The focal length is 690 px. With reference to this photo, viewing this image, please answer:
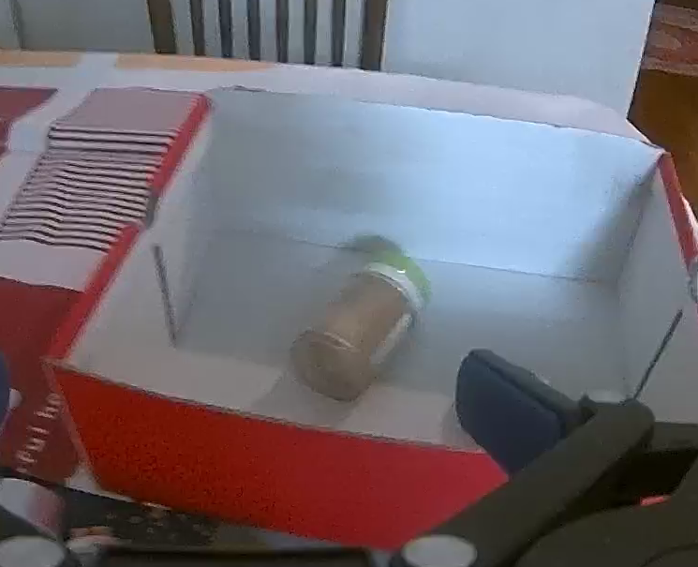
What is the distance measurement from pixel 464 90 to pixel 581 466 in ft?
1.93

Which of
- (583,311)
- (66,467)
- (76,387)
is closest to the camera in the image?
(76,387)

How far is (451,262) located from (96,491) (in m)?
0.26

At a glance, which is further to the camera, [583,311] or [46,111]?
[46,111]

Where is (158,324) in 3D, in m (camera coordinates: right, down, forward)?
(-0.102, 0.024, 0.370)

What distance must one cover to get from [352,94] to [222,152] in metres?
0.22

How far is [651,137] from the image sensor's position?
6.699ft

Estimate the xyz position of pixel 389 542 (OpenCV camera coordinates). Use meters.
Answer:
(0.022, 0.120, 0.309)

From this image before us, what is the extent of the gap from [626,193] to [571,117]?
0.721ft

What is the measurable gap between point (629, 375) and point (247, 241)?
10.25 inches

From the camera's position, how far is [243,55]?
1.30m

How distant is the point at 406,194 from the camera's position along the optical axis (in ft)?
1.41

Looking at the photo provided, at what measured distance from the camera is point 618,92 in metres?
1.35

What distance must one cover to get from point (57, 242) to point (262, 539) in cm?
25.2

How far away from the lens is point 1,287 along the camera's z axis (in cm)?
41.2

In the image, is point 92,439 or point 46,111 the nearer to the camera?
point 92,439

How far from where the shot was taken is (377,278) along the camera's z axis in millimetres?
386

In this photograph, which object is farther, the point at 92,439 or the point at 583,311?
the point at 583,311

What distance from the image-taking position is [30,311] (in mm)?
398

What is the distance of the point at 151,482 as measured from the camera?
30.7cm

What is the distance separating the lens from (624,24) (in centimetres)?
124.3

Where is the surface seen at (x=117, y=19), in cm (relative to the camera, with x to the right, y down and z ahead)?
(-46.0, -53.1, 128.1)

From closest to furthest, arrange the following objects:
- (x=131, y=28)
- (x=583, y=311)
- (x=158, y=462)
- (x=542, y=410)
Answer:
(x=542, y=410)
(x=158, y=462)
(x=583, y=311)
(x=131, y=28)
